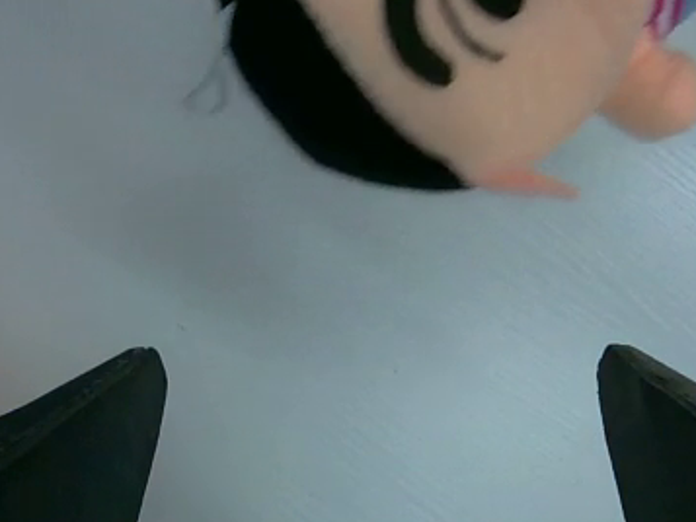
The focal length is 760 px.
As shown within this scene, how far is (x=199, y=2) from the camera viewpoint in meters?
0.416

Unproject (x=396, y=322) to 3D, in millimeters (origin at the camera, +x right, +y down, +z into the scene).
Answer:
(26, 33, 407)

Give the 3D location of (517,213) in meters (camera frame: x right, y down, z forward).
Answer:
(0.091, -0.025, 0.404)

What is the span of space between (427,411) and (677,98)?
23.6cm

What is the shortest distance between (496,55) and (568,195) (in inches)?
9.56

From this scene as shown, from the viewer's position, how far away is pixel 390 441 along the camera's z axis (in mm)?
406

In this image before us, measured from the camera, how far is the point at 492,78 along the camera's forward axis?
0.176 metres

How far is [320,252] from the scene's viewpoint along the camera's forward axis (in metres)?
0.410

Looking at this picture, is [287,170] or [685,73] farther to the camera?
[287,170]

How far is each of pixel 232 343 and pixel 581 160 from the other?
0.692 ft

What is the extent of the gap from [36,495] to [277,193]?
12.63 inches

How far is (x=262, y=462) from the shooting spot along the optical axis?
1.343 feet

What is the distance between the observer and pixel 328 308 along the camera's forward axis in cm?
40.9

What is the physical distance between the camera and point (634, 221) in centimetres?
40.1

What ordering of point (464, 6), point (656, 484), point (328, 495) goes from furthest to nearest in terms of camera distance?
point (328, 495)
point (464, 6)
point (656, 484)

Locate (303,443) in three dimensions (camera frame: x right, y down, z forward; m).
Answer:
(-0.024, 0.098, 0.408)

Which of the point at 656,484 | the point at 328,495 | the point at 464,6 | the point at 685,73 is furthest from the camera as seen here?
the point at 328,495

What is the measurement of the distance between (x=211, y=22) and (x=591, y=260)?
0.792ft

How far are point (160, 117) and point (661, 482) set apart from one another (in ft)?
1.164

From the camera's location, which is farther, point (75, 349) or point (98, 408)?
point (75, 349)

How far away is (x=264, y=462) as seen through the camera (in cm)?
40.9

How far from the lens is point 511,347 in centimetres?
40.3

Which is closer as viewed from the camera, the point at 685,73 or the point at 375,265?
the point at 685,73
